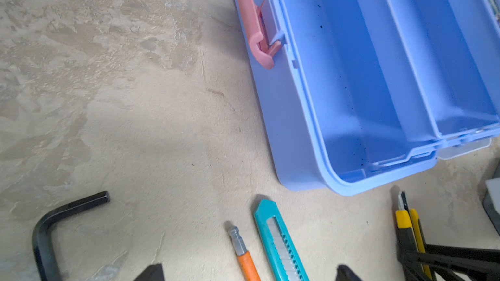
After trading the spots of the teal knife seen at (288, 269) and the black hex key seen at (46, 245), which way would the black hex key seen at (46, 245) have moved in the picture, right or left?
right
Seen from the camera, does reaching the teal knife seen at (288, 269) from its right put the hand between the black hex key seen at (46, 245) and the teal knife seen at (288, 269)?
no
